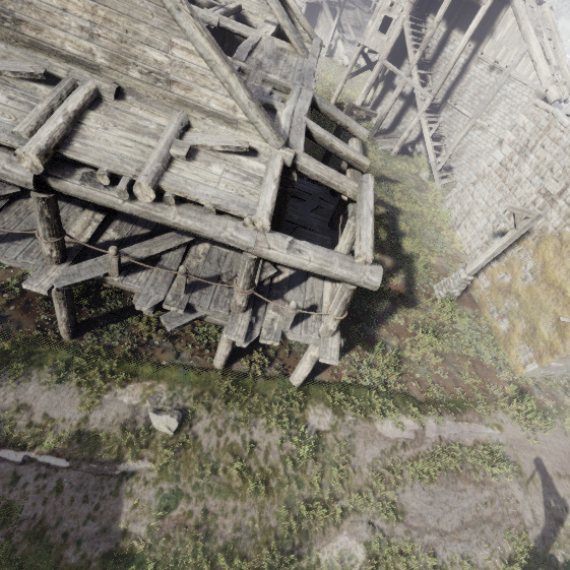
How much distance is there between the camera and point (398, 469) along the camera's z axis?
9442mm

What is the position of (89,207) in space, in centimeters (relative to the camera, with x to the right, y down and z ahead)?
(-505, -200, 852)

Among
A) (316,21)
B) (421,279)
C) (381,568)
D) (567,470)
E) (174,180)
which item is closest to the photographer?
(174,180)

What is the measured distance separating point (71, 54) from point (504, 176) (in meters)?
18.2

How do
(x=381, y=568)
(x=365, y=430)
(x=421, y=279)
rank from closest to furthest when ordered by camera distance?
(x=381, y=568), (x=365, y=430), (x=421, y=279)

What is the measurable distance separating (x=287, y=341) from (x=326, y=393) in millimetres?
2217

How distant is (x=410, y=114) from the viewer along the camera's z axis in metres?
24.6

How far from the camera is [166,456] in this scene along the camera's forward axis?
8.05m

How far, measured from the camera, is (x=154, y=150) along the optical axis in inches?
256

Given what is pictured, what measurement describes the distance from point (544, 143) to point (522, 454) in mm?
13260

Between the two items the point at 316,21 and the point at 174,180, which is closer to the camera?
the point at 174,180

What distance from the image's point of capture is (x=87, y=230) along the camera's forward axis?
8.14 meters

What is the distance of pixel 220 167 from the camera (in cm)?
703

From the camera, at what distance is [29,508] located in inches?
268

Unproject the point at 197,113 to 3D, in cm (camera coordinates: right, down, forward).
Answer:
(-195, -384, 731)

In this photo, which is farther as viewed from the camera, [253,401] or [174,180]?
[253,401]

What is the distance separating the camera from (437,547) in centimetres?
847

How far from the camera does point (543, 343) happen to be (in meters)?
12.3

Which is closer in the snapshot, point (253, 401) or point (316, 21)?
point (253, 401)

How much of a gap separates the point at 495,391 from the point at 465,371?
1.22 m

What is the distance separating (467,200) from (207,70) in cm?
1676

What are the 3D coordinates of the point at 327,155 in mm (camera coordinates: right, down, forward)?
(2150, -6474, 16287)

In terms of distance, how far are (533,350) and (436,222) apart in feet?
30.4
